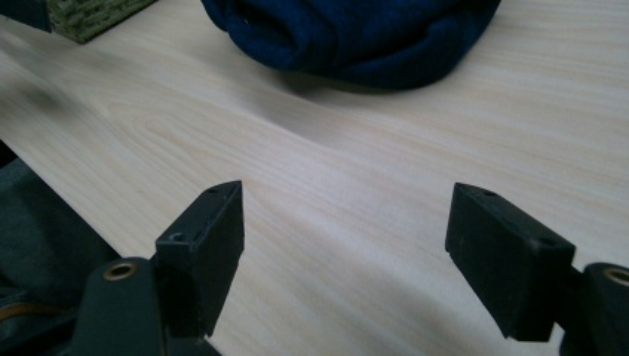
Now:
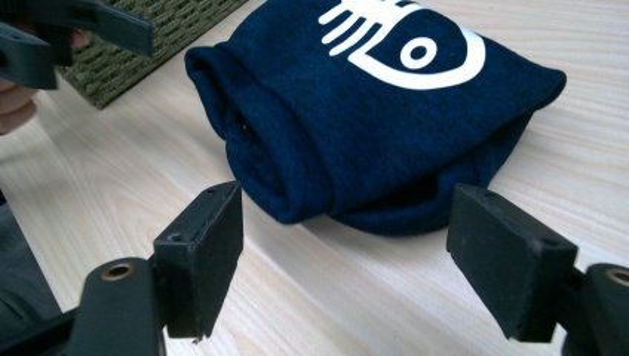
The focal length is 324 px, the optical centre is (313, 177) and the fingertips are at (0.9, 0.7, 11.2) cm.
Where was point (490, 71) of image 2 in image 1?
out of view
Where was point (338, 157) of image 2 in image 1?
[340, 9]
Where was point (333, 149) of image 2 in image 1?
[333, 4]
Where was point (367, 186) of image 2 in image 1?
[366, 33]
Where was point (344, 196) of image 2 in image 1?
[347, 39]
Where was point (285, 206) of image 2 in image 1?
[293, 47]
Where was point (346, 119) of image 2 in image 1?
out of view
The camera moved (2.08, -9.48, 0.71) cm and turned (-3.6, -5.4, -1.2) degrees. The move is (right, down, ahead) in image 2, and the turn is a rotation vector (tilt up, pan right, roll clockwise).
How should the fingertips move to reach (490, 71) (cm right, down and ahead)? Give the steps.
Match in image 1: out of view, so can't triangulate
Depth by eye ≈ 16.6 cm
Right of the camera = (x − centre x) × depth ÷ focal length = (490 − 313) × 16.6 ÷ 324 = 9.1 cm
Down from the camera = (y − centre y) × depth ÷ focal length = (71 − 177) × 16.6 ÷ 324 = -5.4 cm
From the fingertips = (right, down, depth) − fingertips = (9.1, -5.4, 16.6) − (0.9, 0.7, 11.2) = (8.2, -6.1, 5.4) cm
Between the fingers? no
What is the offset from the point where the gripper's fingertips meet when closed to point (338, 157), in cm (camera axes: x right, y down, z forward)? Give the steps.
Match in image 1: (340, 9)
Lens distortion: small
Without the rotation = (340, 9) rotated by (3.6, 5.4, 1.2) degrees = (377, -19)
Disparity in y = -19 − 157 = -176 px
Pixels from centre = -19 − 177 = -196 px
Depth = (focal length × move down − pixels from centre × move ahead) ÷ disparity = (324 × (-9.48) − (-196) × 0.71) ÷ (-176) = (-3071.52 − (-139.16)) ÷ (-176) = -2932.36 ÷ (-176) = 16.7 cm
Right of the camera = (x − centre x) × depth ÷ focal length = (338 − 313) × 16.7 ÷ 324 = 1.3 cm
Down from the camera = (y − centre y) × depth ÷ focal length = (157 − 177) × 16.7 ÷ 324 = -1.0 cm
From the fingertips = (right, down, depth) − fingertips = (1.3, -1.0, 16.7) − (0.9, 0.7, 11.2) = (0.4, -1.7, 5.5) cm
Between the fingers? no
